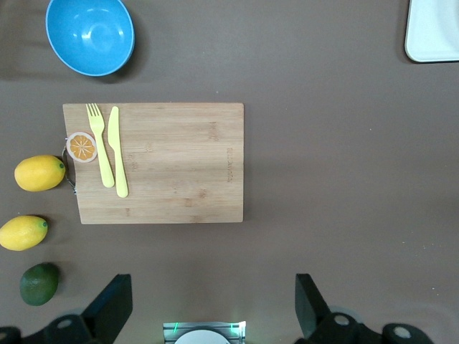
Please work out how wide the orange slice is. Answer: ~0.056m.
What distance separates the pale yellow fork from the camera? Answer: ~0.503m.
Please report the distance between the lens and the orange slice. Answer: ~0.518m.
